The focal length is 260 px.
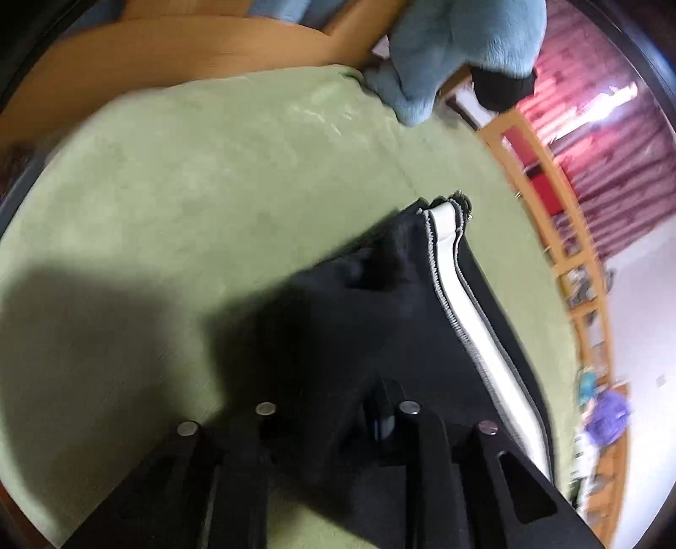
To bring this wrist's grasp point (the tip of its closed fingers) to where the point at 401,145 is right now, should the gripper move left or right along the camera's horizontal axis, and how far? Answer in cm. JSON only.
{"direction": "right", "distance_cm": 8.6}

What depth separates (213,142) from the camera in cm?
11.6

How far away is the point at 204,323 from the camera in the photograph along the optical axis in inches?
3.59

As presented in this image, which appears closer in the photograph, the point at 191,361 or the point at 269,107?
the point at 191,361

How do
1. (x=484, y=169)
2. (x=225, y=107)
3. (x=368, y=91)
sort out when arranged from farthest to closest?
(x=484, y=169) > (x=368, y=91) > (x=225, y=107)

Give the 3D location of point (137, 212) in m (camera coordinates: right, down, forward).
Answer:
(-0.084, -0.034, 0.084)

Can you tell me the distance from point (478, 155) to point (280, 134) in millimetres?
756

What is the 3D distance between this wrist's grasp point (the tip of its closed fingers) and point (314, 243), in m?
0.063

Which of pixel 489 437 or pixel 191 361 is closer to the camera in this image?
pixel 489 437

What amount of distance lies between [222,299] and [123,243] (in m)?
0.050

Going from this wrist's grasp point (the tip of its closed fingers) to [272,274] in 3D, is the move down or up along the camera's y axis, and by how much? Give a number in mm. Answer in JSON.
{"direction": "up", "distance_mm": 43}

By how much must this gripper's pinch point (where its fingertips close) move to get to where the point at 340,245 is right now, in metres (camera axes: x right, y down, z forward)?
(0.004, -0.062, 0.021)

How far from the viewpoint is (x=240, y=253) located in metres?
0.110

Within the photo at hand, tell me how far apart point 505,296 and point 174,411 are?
39.6 cm

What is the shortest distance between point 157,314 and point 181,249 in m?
0.029

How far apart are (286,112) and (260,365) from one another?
180 millimetres

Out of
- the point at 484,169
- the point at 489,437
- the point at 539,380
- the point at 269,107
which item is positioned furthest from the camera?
the point at 484,169

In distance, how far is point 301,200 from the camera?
0.144m

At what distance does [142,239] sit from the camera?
83mm

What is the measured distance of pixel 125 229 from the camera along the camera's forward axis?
0.260 feet

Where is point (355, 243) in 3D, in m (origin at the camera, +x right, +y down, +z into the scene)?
(0.013, -0.031, 0.160)

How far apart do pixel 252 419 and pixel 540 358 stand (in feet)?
1.718

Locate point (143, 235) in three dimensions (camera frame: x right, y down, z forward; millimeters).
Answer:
(-78, -24, 84)

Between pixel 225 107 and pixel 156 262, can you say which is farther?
pixel 225 107

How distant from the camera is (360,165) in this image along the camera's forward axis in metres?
0.199

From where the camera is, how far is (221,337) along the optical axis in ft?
0.308

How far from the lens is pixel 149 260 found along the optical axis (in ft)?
0.274
